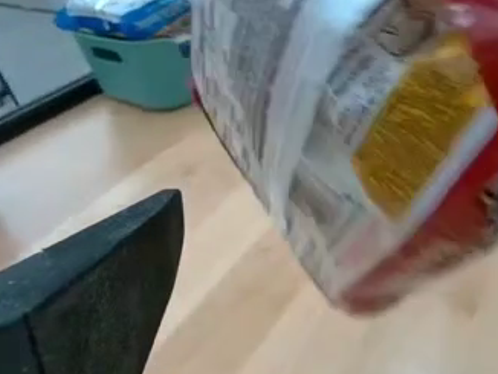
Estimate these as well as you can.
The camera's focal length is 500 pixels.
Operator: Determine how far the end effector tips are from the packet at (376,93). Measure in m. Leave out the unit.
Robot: 0.035
